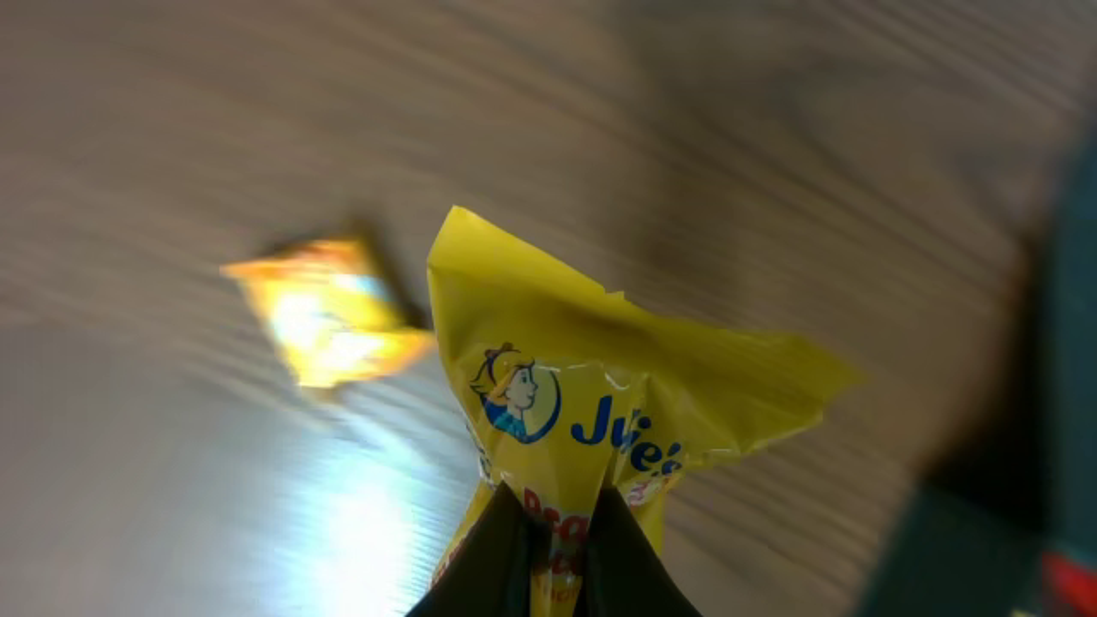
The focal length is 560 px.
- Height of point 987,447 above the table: 0.00 m
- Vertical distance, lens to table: 0.29 m
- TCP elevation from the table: 0.19 m
